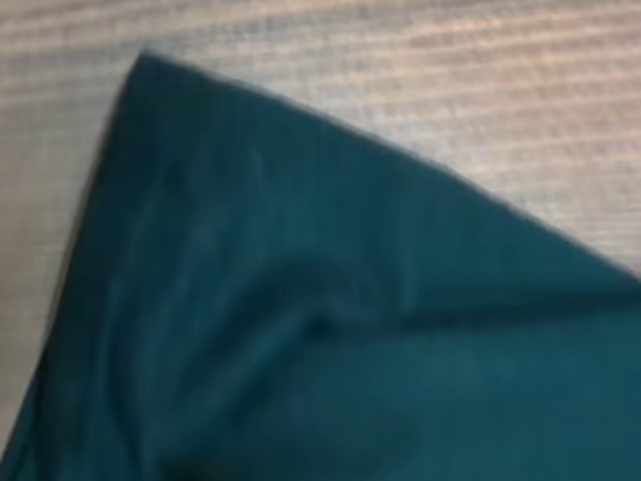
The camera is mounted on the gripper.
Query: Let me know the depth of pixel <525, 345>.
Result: 240 mm.
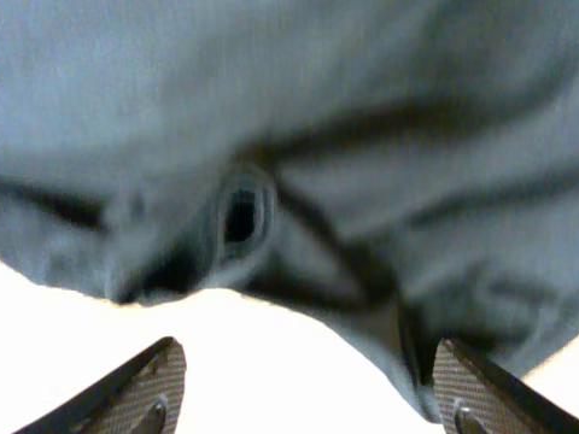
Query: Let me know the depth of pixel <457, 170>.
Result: 147 mm.
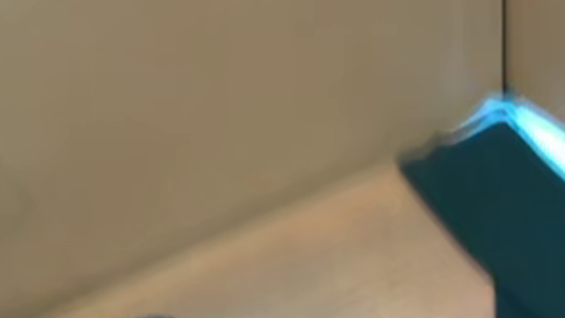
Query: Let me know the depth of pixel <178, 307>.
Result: 807 mm.
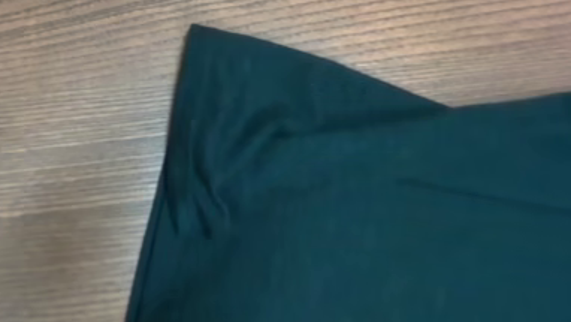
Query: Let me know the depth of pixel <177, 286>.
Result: 309 mm.
